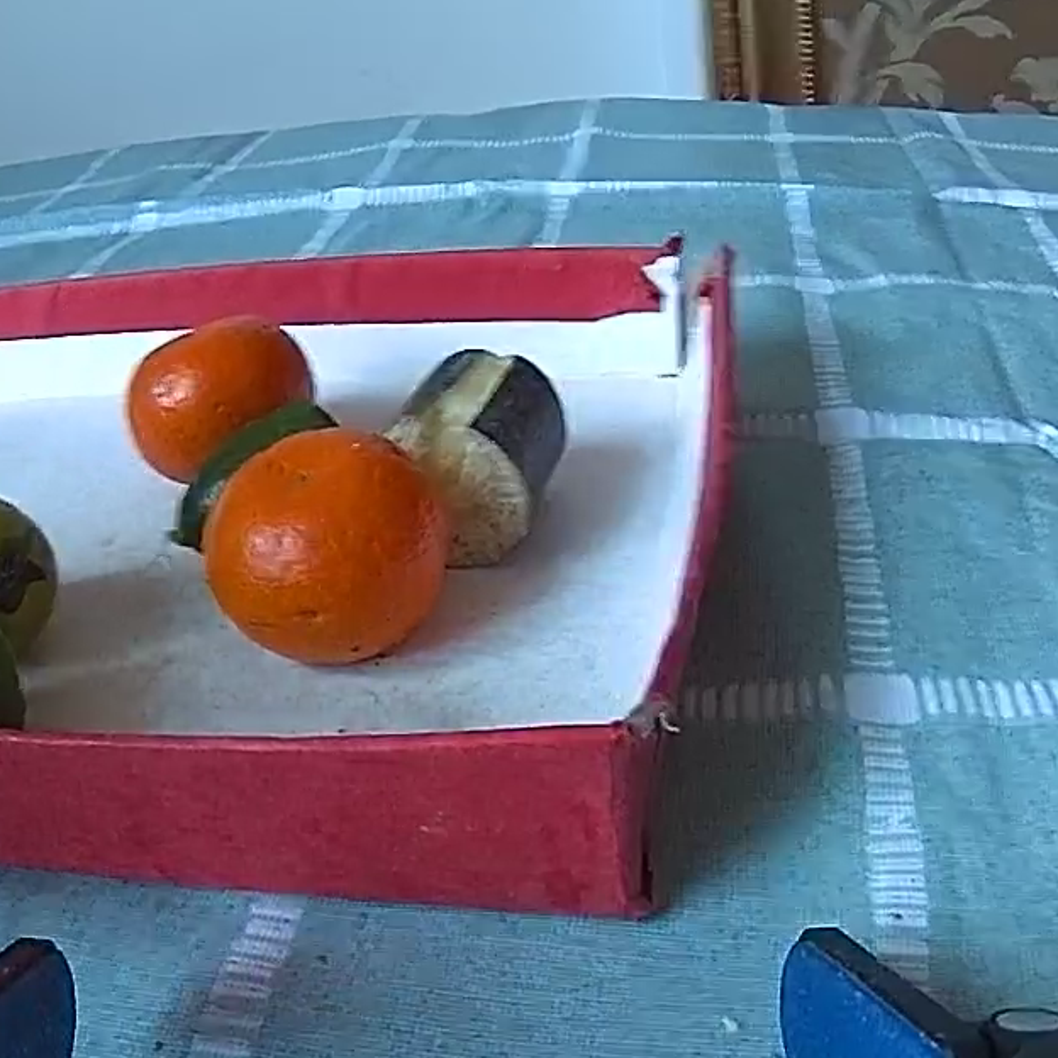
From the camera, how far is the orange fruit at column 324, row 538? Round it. 21 centimeters
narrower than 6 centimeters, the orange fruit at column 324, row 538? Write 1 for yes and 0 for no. 1
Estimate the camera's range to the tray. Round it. 16 centimeters
